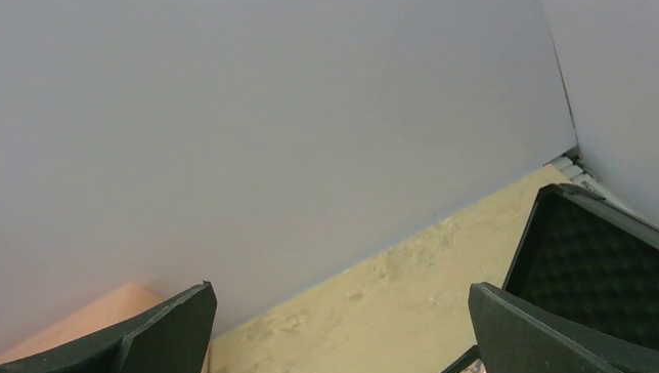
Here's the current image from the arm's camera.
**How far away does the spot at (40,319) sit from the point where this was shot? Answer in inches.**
Depth: 30.8 in.

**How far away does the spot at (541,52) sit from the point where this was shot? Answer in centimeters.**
Roughly 66.7 cm.

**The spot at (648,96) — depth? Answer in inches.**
It's about 20.1 in away.

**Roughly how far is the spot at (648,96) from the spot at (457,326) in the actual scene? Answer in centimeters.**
Roughly 38.3 cm in a straight line.

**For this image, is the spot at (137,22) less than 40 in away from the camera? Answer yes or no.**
Yes

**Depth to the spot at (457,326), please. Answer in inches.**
Approximately 24.6 in.

